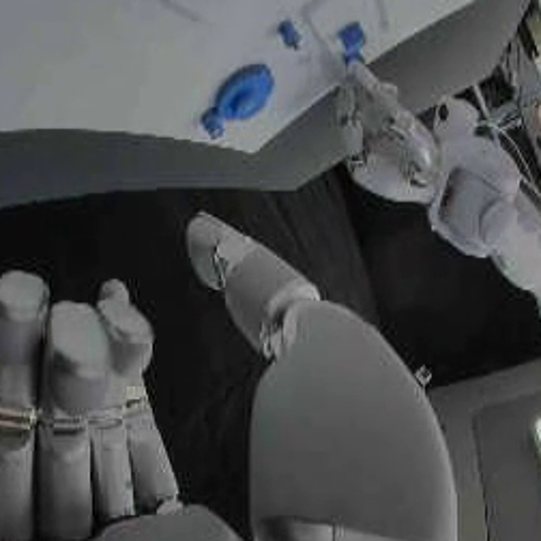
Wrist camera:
From this vantage point, how far off is the spot at [50, 149]? Answer in centimetres.
Answer:
18.9 cm
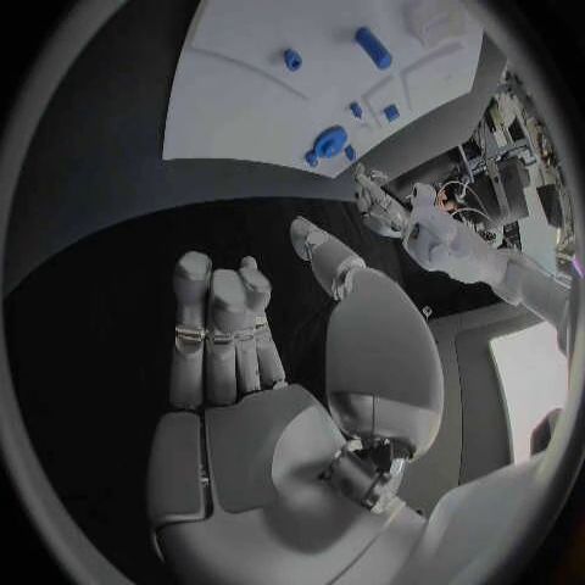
From this vantage point, how far off is the spot at [385, 165]? Answer in centimetres.
Answer:
43.9 cm
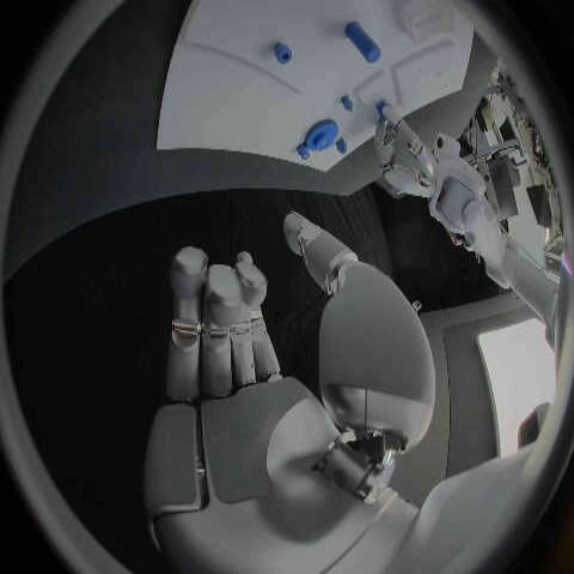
From this vantage point, how far off is the spot at [227, 139]? Answer in centimetres.
Answer:
17.6 cm
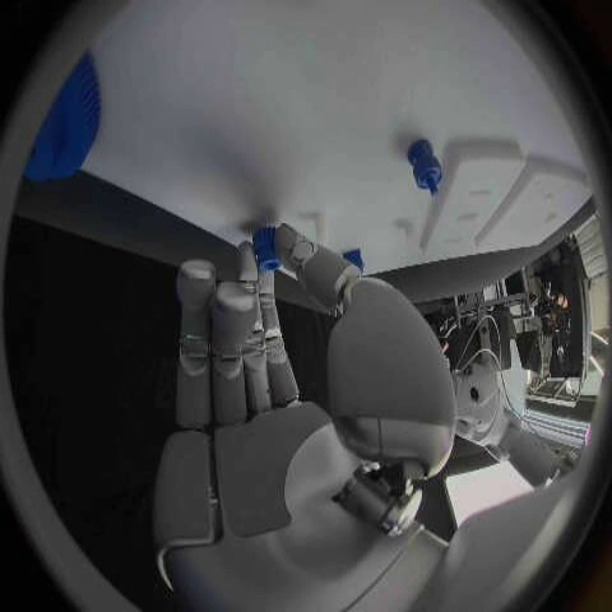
From this vantage point, how far off is the spot at [268, 131]? Answer in centimetres.
Answer:
5.7 cm
